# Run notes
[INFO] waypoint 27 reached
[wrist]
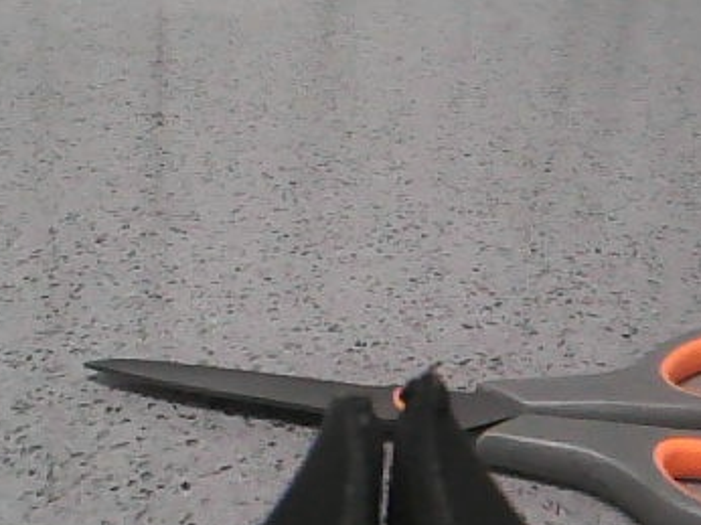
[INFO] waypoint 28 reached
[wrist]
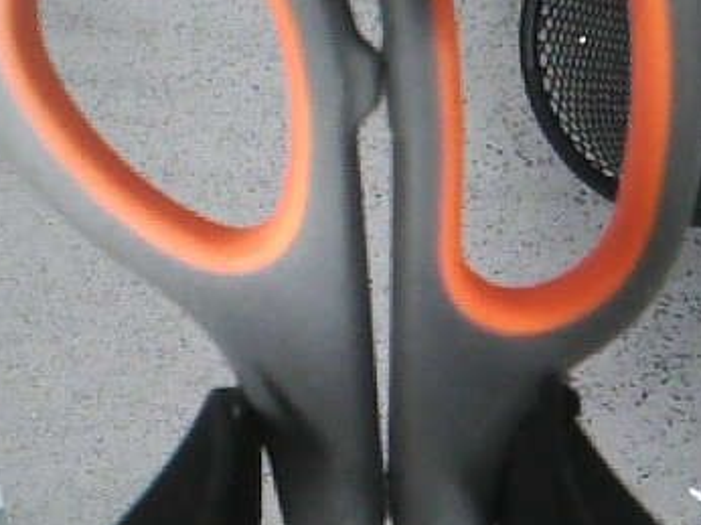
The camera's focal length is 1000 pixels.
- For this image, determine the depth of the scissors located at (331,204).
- That's 98 mm.
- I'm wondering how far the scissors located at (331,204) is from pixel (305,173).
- Around 4 mm, point to point.
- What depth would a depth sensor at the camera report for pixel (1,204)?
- Pixel (1,204) sits about 551 mm away.
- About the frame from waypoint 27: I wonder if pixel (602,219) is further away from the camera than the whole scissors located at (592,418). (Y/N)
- Y
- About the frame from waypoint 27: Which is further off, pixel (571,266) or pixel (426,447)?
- Pixel (571,266) is more distant.
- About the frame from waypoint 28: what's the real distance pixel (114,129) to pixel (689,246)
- Approximately 289 mm.
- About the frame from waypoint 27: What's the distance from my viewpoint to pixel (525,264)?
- Depth: 314 mm.
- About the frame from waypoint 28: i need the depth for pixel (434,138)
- Pixel (434,138) sits about 95 mm away.
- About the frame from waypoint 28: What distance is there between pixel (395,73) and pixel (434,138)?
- That's roughly 7 mm.
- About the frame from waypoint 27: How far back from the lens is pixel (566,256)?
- Estimated at 319 mm.
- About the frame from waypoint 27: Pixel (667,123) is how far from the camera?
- Roughly 425 mm from the viewpoint.
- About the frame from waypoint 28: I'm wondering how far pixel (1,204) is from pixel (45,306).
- 66 mm or so.
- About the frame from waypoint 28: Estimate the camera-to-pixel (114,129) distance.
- About 490 mm.
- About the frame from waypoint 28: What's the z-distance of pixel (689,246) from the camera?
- 319 mm, roughly.
